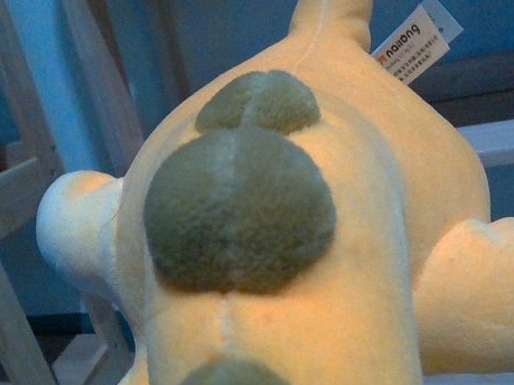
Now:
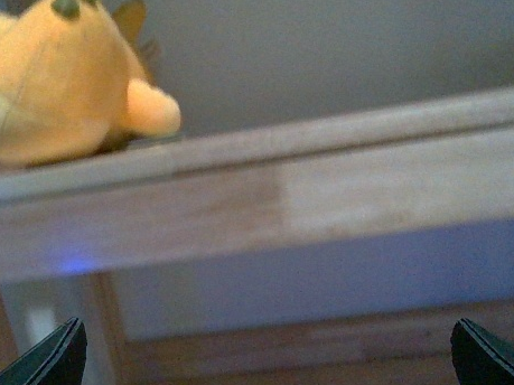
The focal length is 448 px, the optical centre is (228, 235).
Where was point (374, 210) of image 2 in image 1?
out of view
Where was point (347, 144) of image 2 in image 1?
out of view
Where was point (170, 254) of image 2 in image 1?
out of view
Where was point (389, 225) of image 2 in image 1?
out of view
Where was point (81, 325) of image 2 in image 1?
on the gripper
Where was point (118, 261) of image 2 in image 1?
out of view
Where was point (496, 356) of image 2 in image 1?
on the gripper
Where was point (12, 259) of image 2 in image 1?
out of view
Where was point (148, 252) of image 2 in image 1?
out of view
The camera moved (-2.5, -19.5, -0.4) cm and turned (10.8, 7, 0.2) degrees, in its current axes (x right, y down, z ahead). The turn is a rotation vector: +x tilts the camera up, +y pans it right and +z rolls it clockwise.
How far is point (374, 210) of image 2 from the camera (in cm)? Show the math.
Same point in image 1: out of view, so can't triangulate
Depth by eye ≈ 26.3 cm
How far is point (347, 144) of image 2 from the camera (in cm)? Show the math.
Same point in image 1: out of view, so can't triangulate
Depth by eye ≈ 25.6 cm
